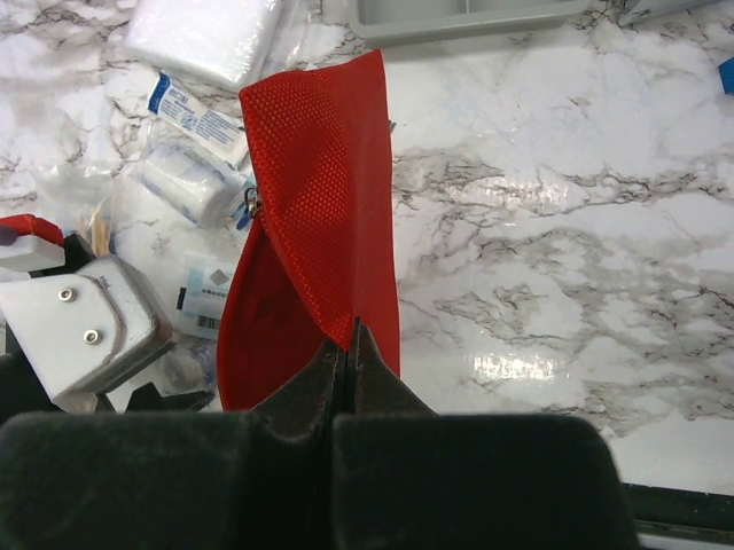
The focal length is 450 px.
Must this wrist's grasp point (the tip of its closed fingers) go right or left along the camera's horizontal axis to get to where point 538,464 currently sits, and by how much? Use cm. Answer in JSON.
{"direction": "right", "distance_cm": 1.8}

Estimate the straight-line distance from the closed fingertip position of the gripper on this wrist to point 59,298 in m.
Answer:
0.11

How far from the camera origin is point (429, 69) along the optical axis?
30.4 cm

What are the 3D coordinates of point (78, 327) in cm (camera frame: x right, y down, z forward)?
(-10.7, 1.8, 16.3)

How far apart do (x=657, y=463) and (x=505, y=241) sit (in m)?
0.19

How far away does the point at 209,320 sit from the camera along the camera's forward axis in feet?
1.09

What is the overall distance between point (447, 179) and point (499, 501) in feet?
0.96

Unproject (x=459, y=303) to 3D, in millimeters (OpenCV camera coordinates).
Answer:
(62, 18, 314)

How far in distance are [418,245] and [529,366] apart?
114 millimetres

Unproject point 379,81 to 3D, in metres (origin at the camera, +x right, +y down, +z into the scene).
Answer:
(0.003, -0.067, 0.154)

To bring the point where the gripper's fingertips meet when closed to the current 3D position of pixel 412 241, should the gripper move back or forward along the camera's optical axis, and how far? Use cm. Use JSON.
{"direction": "forward", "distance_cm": 16.5}

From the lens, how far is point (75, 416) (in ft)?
0.11

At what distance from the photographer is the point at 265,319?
0.551 feet

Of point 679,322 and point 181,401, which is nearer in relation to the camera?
point 181,401

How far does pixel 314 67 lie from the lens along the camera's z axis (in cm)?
30.9

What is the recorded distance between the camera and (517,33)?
0.973 feet

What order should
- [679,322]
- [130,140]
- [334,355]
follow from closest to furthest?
[334,355] < [679,322] < [130,140]

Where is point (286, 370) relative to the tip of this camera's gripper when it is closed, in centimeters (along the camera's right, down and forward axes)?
(-2.7, 1.7, 3.0)

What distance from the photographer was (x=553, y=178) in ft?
0.99

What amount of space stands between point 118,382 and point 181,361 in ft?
0.52

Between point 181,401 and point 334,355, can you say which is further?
point 181,401

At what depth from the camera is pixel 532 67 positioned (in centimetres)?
29.7

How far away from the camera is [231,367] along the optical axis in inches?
6.62

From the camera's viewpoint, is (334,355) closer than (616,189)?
Yes

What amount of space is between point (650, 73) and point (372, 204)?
0.26m

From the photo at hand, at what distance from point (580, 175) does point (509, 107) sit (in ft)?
0.22

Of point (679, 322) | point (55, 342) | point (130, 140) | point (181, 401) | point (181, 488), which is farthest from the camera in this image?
point (130, 140)
